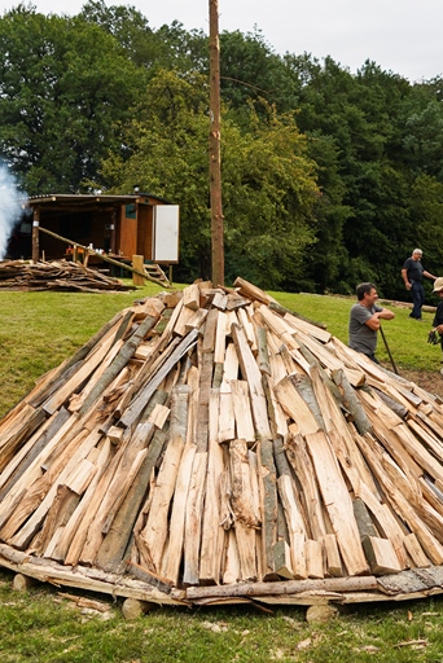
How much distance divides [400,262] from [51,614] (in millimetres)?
42732

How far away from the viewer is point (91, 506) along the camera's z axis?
6.63 metres

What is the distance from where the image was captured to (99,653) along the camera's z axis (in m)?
5.54

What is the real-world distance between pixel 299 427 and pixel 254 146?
2886 centimetres

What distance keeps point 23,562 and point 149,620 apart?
49.0 inches

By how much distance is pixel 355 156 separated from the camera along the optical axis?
158ft

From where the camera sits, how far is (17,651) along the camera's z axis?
5.62 metres

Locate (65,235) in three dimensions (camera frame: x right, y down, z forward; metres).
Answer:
(-6.00, -3.72, 31.37)

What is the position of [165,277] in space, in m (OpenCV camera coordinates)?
(-1.71, -1.65, 24.91)

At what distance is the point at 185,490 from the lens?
6510mm

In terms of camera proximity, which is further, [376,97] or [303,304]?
[376,97]

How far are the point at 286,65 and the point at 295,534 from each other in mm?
51359

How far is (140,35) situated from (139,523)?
166ft

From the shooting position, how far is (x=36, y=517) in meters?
6.83

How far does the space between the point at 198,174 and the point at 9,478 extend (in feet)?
89.6

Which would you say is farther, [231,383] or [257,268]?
[257,268]

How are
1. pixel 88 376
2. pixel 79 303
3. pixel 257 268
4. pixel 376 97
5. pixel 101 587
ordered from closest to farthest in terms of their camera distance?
pixel 101 587
pixel 88 376
pixel 79 303
pixel 257 268
pixel 376 97

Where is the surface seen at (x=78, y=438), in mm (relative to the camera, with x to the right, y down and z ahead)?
(-1220, 892, 7147)

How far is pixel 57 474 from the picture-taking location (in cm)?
696

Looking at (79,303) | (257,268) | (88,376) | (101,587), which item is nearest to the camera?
(101,587)

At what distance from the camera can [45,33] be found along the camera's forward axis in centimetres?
4274

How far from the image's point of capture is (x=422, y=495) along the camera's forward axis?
22.5 ft

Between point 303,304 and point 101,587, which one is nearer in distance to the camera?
point 101,587
